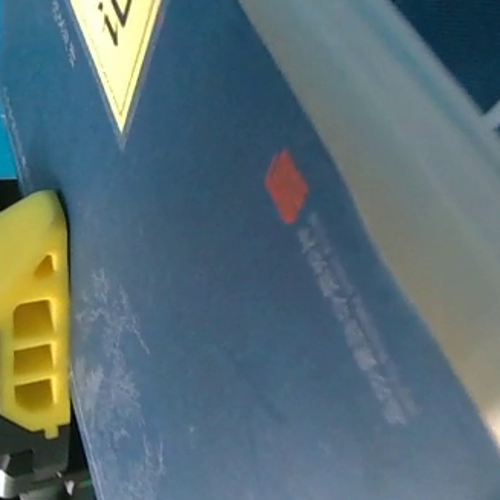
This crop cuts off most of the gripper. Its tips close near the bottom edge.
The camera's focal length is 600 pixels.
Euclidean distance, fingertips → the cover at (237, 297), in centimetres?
3.3
